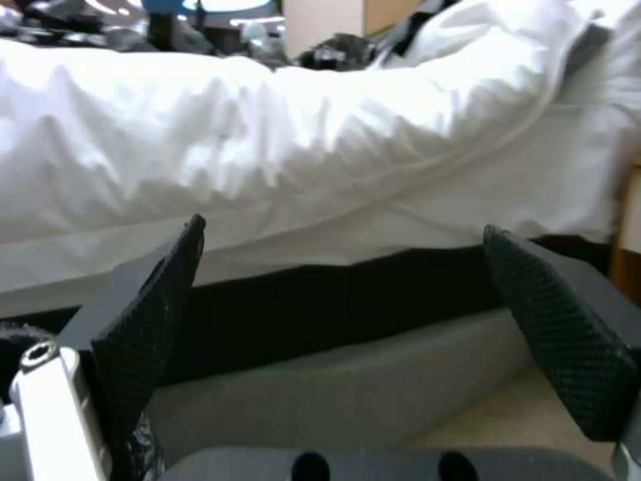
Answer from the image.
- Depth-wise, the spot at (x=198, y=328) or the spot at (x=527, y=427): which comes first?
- the spot at (x=198, y=328)
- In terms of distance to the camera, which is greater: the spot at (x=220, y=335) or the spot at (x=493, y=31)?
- The spot at (x=493, y=31) is the farther one.
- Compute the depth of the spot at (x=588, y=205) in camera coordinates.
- I'd say 27.9 inches.
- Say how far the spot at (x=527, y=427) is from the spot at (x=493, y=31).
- Straight line: 24.6 inches.
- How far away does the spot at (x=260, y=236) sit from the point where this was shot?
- Looks like 16.3 inches.
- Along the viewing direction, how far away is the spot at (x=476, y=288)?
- Approximately 25.8 inches.
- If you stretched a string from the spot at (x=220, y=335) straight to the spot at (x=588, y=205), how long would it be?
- About 31.1 inches apart.
